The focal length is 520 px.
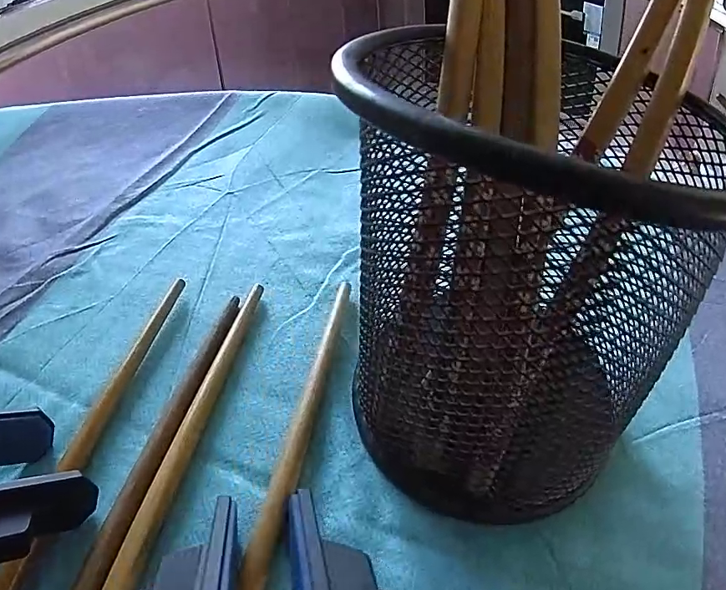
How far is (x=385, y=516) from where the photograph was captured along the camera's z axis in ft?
0.393

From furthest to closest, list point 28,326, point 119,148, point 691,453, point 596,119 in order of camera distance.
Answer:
point 119,148
point 28,326
point 691,453
point 596,119

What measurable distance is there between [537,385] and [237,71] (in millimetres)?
1142

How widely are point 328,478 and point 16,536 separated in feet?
0.259

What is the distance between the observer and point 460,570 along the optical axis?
109 mm

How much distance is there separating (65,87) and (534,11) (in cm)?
75.2

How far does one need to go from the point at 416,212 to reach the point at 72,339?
13.8cm

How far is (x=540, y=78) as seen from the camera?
0.358 feet

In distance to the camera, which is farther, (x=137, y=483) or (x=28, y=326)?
(x=28, y=326)

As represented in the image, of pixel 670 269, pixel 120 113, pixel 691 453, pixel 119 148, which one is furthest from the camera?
pixel 120 113

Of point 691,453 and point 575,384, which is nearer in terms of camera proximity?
point 575,384

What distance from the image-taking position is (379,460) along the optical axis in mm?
129

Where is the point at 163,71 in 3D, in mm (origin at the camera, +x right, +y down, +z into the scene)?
(-340, -427, 835)

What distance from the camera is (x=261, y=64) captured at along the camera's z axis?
1.141 m

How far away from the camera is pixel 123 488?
11.7cm

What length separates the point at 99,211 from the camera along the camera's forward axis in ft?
0.725

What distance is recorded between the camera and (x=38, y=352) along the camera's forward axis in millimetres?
156

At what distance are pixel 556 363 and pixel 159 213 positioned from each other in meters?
0.190

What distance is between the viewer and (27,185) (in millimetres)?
252

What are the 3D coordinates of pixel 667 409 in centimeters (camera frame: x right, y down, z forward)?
(10.3, 3.2, 14.6)

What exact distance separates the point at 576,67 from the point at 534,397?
8.4cm

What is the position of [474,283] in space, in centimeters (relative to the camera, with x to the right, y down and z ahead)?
(1.8, -0.2, 8.1)

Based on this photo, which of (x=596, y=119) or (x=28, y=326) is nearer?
(x=596, y=119)
